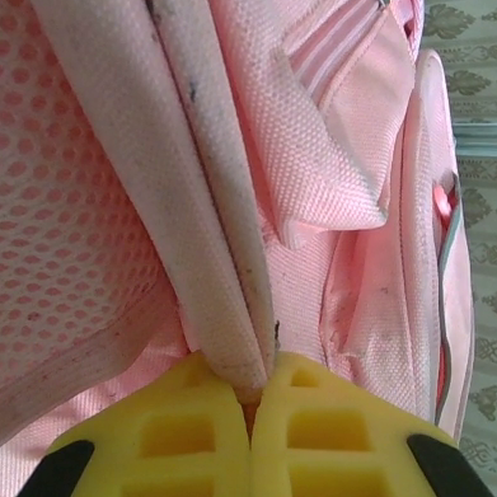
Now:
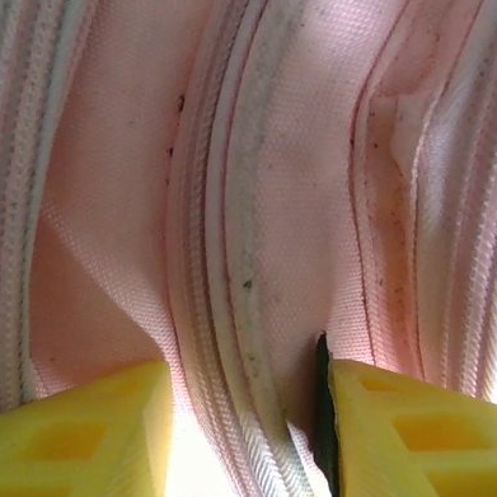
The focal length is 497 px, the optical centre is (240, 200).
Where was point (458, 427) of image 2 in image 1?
on the gripper
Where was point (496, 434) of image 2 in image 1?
on the gripper
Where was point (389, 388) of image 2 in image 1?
on the gripper
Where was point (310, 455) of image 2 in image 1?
out of view
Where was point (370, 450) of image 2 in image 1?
on the gripper
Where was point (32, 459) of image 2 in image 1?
on the gripper
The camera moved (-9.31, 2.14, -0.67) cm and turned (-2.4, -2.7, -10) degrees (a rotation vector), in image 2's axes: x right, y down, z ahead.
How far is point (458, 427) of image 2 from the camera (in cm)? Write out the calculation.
In image 1: it moves with the camera, so can't triangulate
Depth ~ 6.8 cm
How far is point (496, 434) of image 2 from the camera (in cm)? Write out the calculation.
In image 1: it moves with the camera, so can't triangulate
Depth ~ 6.3 cm
